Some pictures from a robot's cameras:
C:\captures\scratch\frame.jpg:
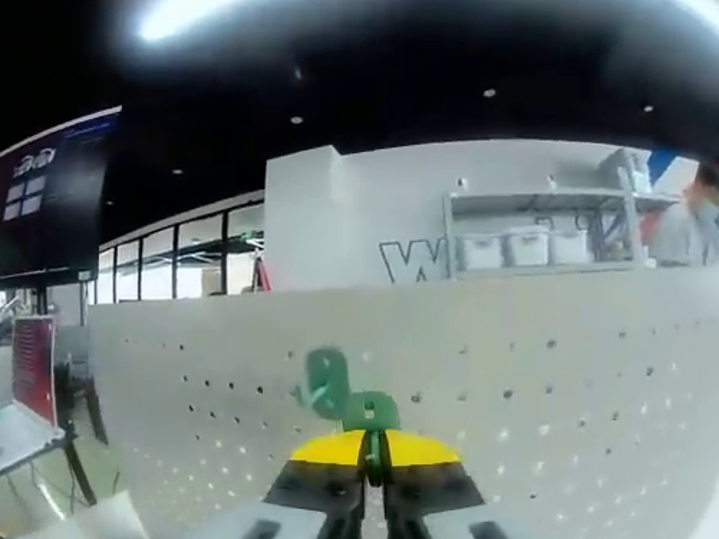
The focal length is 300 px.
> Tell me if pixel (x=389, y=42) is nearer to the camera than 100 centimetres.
nope
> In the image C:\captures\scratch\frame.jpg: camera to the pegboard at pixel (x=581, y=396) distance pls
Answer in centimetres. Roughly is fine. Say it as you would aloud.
thirteen centimetres
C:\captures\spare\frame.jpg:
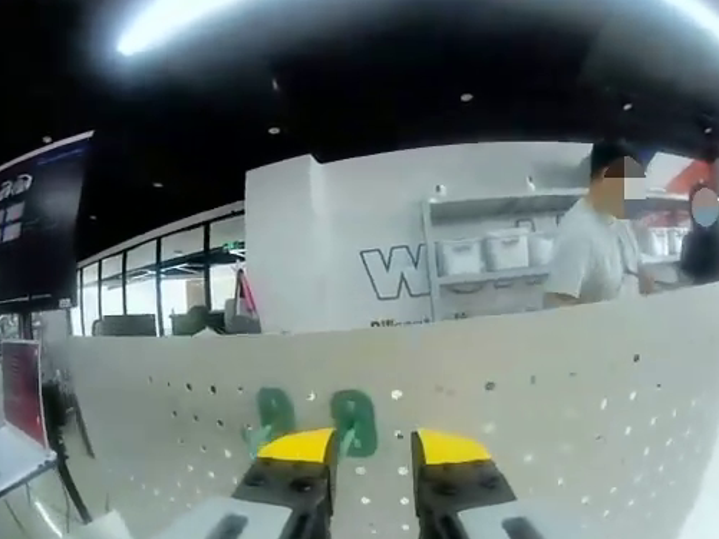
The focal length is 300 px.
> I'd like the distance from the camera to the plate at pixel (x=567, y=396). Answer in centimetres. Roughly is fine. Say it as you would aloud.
thirteen centimetres
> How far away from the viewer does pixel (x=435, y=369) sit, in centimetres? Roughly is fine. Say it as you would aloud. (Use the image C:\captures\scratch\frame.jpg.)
fifteen centimetres
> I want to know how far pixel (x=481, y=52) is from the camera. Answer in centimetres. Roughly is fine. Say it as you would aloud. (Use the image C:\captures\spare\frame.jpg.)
one hundred fifty-nine centimetres
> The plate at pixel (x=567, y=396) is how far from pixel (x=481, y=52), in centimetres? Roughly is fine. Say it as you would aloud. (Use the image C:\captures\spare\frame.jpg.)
two hundred twenty-nine centimetres
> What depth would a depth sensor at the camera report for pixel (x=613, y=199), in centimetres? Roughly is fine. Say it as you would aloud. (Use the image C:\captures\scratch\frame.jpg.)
one hundred seventy-seven centimetres
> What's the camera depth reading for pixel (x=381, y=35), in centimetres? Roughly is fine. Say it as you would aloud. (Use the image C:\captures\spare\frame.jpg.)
one hundred fifty-two centimetres
